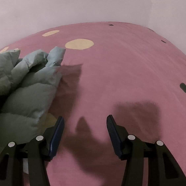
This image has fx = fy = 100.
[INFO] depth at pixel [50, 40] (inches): 16
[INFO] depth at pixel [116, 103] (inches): 7
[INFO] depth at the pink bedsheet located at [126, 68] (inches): 10
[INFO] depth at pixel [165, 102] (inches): 7
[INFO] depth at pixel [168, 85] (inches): 8
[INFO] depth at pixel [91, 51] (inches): 12
